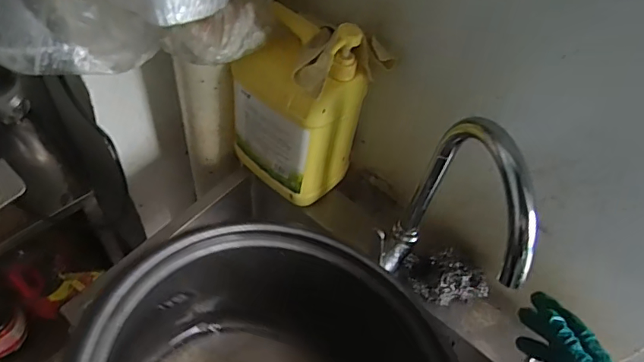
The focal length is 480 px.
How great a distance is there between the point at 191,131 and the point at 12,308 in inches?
19.18

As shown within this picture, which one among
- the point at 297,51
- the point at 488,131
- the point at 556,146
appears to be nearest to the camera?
the point at 488,131

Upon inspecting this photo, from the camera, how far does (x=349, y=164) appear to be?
815 mm

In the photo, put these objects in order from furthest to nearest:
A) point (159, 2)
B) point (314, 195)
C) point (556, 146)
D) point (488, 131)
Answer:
point (314, 195) > point (556, 146) > point (488, 131) > point (159, 2)

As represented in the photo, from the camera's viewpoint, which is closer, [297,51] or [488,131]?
[488,131]

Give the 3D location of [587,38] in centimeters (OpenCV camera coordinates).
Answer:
(24.2, -13.1, 46.0)

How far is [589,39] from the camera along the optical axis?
0.460 m

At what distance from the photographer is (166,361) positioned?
21.48 inches

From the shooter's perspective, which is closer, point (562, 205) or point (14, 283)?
point (562, 205)

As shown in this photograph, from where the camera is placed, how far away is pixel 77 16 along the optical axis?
0.582 meters

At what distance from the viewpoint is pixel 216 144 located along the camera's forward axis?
80.3 cm

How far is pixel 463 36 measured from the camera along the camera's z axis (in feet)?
1.786

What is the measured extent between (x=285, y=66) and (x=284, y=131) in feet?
0.307

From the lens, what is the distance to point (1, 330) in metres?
0.839

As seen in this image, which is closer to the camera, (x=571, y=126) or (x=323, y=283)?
(x=571, y=126)

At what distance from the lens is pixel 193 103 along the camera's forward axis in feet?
2.405

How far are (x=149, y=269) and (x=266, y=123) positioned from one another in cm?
31.2

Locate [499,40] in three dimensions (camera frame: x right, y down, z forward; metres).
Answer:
(0.185, -0.148, 0.521)

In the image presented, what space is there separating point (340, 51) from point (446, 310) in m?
0.406

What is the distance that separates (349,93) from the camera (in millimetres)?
632

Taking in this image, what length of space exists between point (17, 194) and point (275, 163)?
0.374 m

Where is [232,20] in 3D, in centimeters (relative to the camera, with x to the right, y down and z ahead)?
(-11.0, -19.7, 57.9)

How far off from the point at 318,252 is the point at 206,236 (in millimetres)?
132
